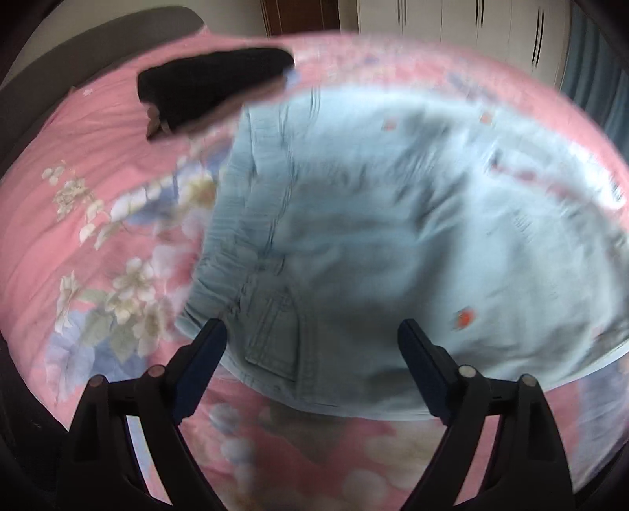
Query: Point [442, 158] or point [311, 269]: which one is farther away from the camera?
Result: point [442, 158]
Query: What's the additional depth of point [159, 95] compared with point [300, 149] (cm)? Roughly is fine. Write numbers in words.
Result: four centimetres
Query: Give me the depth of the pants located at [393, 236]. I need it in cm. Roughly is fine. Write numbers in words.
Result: sixteen centimetres
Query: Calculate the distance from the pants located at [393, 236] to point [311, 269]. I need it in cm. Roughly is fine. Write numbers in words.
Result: six centimetres
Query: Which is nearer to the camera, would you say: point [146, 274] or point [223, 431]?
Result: point [223, 431]
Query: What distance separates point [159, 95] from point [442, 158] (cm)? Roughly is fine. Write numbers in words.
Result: forty-one centimetres
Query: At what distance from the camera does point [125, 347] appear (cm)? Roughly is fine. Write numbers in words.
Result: thirteen centimetres
